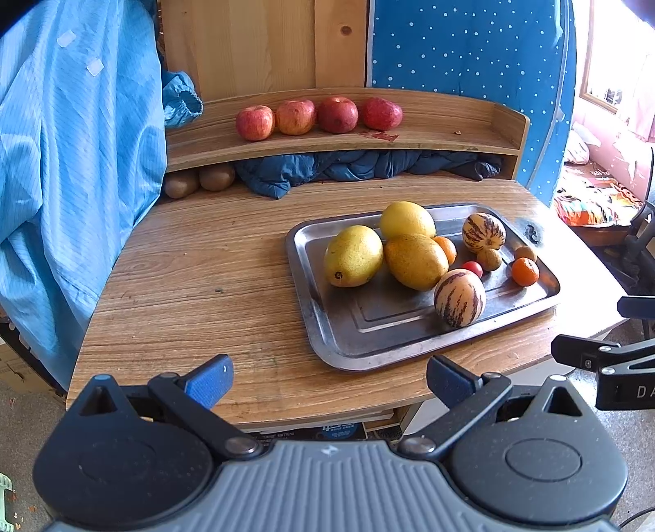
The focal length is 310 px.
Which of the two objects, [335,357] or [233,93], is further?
[233,93]

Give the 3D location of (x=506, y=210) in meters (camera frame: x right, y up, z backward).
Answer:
(0.281, 0.115, -0.414)

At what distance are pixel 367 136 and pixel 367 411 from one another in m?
0.407

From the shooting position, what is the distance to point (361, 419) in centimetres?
21.9

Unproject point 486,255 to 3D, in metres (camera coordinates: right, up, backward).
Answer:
(0.173, 0.031, -0.303)

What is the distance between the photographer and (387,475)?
51mm

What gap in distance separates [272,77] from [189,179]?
228 millimetres

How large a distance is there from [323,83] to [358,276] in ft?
1.272

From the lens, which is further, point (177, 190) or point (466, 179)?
point (466, 179)

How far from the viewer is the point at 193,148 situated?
1.399 feet

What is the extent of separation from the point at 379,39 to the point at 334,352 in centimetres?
50.7

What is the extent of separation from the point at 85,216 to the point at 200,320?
188 mm

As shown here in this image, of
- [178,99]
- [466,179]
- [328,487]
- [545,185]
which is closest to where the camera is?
[328,487]

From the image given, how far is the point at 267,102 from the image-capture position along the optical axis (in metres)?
0.440

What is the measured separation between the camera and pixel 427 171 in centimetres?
48.7

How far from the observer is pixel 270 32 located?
14.50 inches

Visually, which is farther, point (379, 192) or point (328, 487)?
point (379, 192)

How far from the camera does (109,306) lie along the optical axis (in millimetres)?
275

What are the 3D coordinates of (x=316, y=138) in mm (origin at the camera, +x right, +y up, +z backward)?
(-21, 225, -433)

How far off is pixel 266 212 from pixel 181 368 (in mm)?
242

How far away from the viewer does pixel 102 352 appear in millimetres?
233

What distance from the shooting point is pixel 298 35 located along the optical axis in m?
0.378

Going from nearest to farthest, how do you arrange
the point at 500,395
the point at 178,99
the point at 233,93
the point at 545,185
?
the point at 500,395
the point at 178,99
the point at 233,93
the point at 545,185
